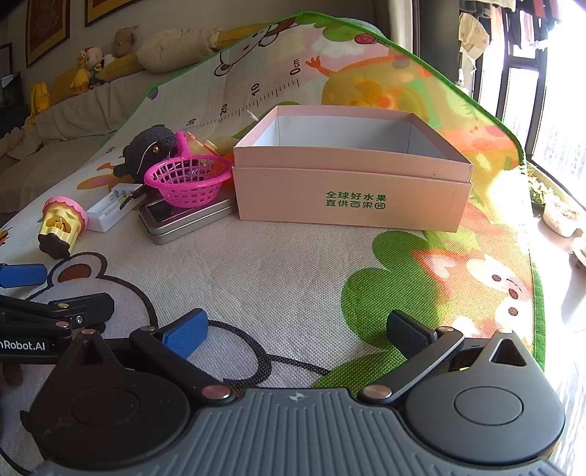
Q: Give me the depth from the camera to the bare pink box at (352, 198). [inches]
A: The estimated depth of the bare pink box at (352, 198) from the camera is 8.2 in.
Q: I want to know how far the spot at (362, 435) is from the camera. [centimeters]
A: The range from the camera to the spot at (362, 435) is 4.1 cm.
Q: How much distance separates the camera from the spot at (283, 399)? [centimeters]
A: The distance between the lens and the spot at (283, 399) is 5.3 cm.
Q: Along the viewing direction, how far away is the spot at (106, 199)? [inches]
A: The spot at (106, 199) is at a depth of 10.1 in.
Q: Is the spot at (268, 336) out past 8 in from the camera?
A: No
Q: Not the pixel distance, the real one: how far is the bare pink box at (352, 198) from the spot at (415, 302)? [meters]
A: distance from the bare pink box at (352, 198) to the spot at (415, 302) is roughly 0.093 m
